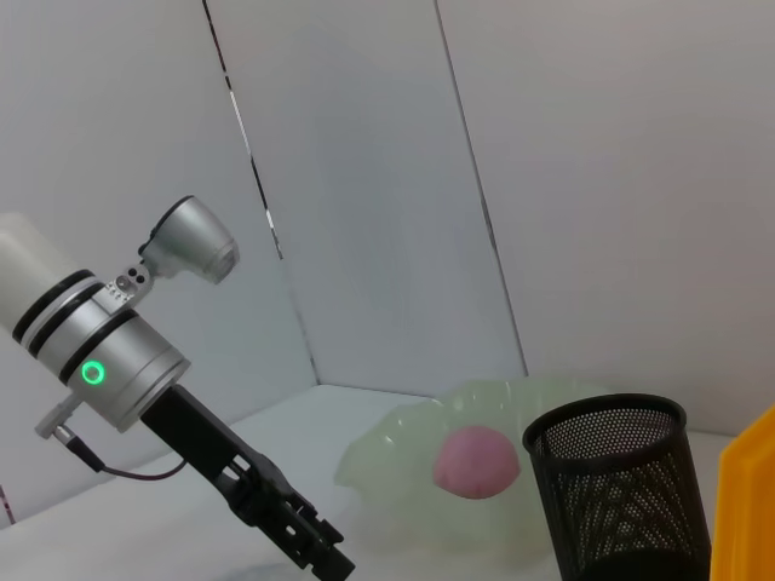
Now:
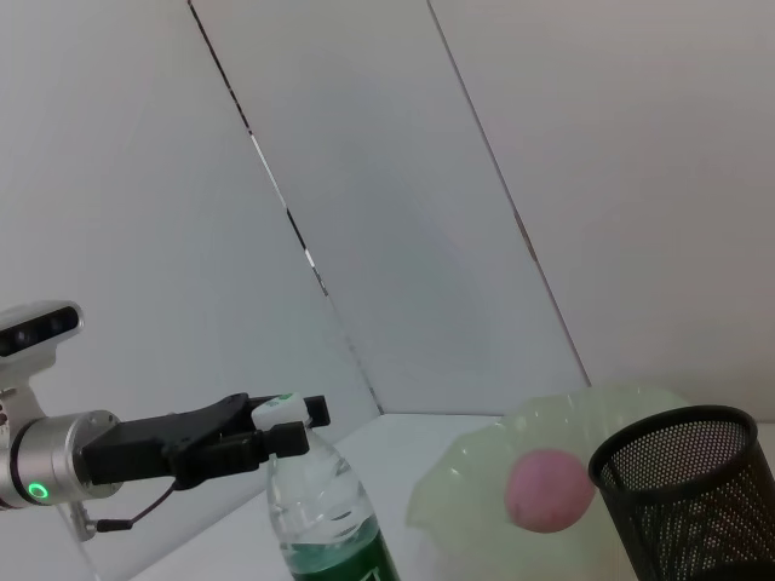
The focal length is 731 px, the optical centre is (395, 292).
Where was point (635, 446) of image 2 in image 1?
[568, 424]
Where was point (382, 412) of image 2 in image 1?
[319, 382]
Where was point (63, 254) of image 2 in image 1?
[19, 174]
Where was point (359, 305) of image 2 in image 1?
[312, 273]
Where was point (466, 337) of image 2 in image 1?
[415, 316]
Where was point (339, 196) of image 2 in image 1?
[310, 161]
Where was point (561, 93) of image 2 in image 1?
[544, 89]
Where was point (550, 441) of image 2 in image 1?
[483, 421]
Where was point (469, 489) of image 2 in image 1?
[400, 456]
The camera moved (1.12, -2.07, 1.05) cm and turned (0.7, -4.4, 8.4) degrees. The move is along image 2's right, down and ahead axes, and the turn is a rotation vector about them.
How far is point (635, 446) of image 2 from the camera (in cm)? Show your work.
Same point in image 1: (568, 424)
Lens distortion: small
Corrected for the turn = (568, 424) rotated by (-0.7, 4.4, -8.4) degrees = (647, 405)
Parallax in y = 405 − 446 = -41 px
Pixels from centre = 405 − 292 = 113 px
Depth = (focal length × move down − pixels from centre × move ahead) ÷ parallax = (731 × (-2.07) − 113 × 1.05) ÷ (-41) = (-1513.17 − 118.65) ÷ (-41) = -1631.82 ÷ (-41) = 39.8 cm
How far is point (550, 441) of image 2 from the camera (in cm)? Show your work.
Same point in image 1: (483, 421)
Lens distortion: small
Corrected for the turn = (483, 421) rotated by (-0.7, 4.4, -8.4) degrees = (560, 413)
Parallax in y = 413 − 441 = -28 px
Pixels from centre = 413 − 292 = 121 px
Depth = (focal length × move down − pixels from centre × move ahead) ÷ parallax = (731 × (-2.07) − 121 × 1.05) ÷ (-28) = (-1513.17 − 127.05) ÷ (-28) = -1640.22 ÷ (-28) = 58.6 cm
